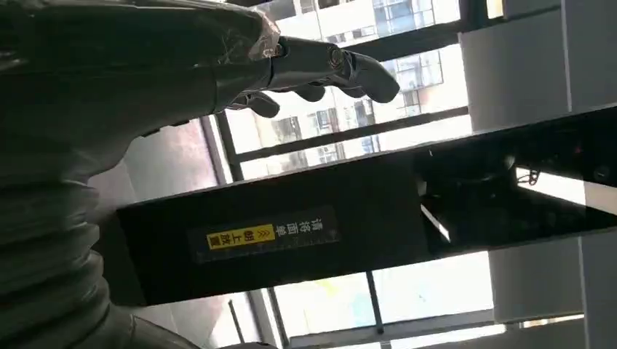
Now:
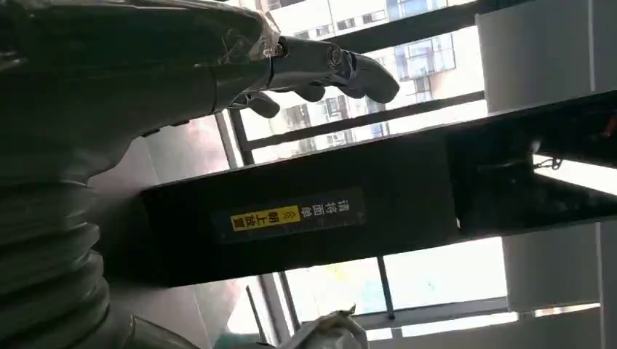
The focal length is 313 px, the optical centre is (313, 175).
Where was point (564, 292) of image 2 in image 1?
[548, 304]
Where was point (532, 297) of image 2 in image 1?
[518, 309]
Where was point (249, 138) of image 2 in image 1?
[237, 151]
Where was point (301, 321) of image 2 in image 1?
[289, 336]
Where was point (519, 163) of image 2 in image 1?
[484, 183]
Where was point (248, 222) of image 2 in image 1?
[224, 240]
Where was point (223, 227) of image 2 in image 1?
[198, 246]
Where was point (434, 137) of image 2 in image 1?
[403, 158]
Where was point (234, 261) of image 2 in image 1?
[211, 278]
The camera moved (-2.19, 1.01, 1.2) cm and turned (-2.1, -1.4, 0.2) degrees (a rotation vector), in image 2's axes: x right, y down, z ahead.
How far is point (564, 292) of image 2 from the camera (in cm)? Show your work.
Same point in image 1: (548, 304)
Lens distortion: small
Without the rotation = (548, 304) rotated by (2.1, 1.4, -0.2) degrees = (557, 292)
Shift in x = 557 - 564 = -7 px, too small to triangulate
Depth ~ 188.7 cm
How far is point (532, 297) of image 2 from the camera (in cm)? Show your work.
Same point in image 1: (518, 309)
Lens distortion: small
Without the rotation = (518, 309) rotated by (2.1, 1.4, -0.2) degrees = (526, 297)
Shift in x = 526 - 532 = -6 px, too small to triangulate
Depth ~ 194.1 cm
